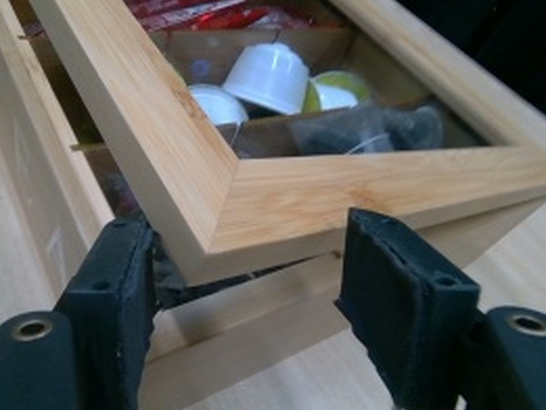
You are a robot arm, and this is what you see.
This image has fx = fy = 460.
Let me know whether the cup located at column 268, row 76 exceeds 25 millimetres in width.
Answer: yep
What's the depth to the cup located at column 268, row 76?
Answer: 23.5 centimetres or so.
